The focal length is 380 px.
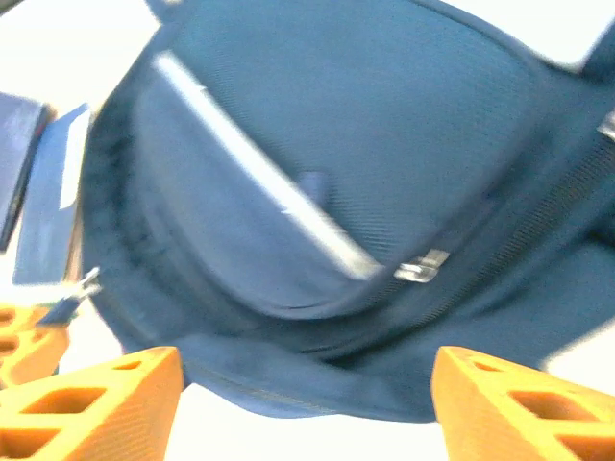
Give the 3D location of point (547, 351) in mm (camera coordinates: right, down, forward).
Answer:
(85, 43, 131)

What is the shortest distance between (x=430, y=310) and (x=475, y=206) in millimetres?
43

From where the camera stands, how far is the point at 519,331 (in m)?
0.135

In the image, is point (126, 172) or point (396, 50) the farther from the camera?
point (126, 172)

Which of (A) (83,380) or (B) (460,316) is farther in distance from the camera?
(B) (460,316)

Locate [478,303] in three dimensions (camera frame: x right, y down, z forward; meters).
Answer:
(0.065, 0.028, 0.141)

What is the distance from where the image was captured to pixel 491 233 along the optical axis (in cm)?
13.6

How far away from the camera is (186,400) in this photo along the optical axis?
0.265 meters

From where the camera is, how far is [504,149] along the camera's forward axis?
0.131 metres

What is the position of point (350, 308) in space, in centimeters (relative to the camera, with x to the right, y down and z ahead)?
(1.8, 3.2, 15.1)

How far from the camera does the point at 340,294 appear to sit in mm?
151

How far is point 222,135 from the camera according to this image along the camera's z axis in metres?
0.203

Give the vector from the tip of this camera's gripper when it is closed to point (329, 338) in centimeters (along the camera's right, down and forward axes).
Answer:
(0.9, 1.3, 6.8)

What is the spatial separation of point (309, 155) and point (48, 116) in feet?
1.387

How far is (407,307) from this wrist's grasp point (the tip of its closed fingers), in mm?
66

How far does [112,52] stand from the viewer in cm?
40.7

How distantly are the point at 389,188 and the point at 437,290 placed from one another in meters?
0.043

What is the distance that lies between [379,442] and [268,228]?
0.128 meters

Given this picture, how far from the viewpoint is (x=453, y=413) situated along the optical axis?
84 millimetres

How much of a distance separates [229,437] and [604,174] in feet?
0.802

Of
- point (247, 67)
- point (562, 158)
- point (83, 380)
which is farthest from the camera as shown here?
point (247, 67)

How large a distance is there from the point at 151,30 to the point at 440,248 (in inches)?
14.84

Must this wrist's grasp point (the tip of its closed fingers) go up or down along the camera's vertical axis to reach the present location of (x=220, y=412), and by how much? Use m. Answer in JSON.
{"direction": "down", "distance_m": 0.088}

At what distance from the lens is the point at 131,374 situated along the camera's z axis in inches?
2.98

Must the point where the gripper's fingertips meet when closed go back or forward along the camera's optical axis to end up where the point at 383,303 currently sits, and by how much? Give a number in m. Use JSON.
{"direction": "forward", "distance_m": 0.056}

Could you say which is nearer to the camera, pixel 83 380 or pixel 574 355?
pixel 83 380

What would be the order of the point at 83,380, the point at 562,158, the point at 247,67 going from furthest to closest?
the point at 247,67
the point at 562,158
the point at 83,380
